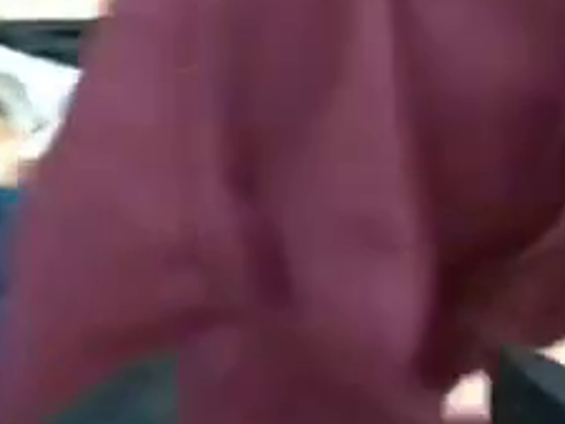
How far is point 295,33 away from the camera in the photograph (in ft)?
0.41

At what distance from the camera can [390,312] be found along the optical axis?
124 millimetres

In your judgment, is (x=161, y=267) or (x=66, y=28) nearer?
(x=161, y=267)

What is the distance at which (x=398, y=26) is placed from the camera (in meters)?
0.12

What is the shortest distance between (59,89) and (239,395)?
423mm

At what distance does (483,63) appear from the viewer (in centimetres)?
12.6

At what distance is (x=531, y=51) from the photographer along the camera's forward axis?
12.5 cm

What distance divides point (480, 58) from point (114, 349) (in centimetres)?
7.1

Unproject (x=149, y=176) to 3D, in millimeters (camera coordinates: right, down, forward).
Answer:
(-20, -5, 124)

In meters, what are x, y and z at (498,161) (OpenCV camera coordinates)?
(0.034, -0.008, 0.128)

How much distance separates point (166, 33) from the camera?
12.9 cm

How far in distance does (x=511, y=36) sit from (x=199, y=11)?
0.05m

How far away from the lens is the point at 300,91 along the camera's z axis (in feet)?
0.41

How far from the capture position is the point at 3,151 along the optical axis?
527mm

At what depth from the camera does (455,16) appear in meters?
0.12

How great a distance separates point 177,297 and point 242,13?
0.04 m

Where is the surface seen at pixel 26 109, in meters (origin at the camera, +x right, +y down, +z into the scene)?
(-0.159, -0.063, 0.509)

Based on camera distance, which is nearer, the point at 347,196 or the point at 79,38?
the point at 347,196

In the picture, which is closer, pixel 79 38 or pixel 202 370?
pixel 202 370

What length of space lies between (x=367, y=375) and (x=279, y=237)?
25mm
